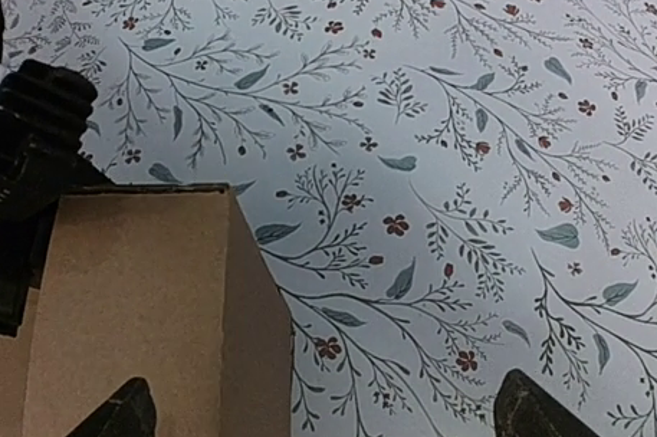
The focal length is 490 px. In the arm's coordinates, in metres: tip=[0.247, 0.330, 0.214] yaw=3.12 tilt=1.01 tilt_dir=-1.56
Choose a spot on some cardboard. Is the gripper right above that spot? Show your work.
Cardboard: at (158, 291)
Where the gripper would land: (345, 423)
Error right in the picture ≈ -0.044 m
Error up in the picture ≈ 0.029 m
Picture right, in the arm's axes = (cos(yaw), sin(yaw)) = (cos(3.12), sin(3.12)) = (-1.000, 0.022)
Picture up, in the arm's axes = (-sin(yaw), cos(yaw)) = (-0.022, -1.000)
Move = error right × picture right + error up × picture up = -0.044 × (-1.000, 0.022) + 0.029 × (-0.022, -1.000) = (0.043, -0.030) m
New position = tip + move = (0.247, 0.330) + (0.043, -0.030) = (0.290, 0.300) m
Distance to move = √(0.043² + (-0.030)²) = 0.052 m
Lined up (within 0.02 m)? 0.052 ≥ 0.02, so no
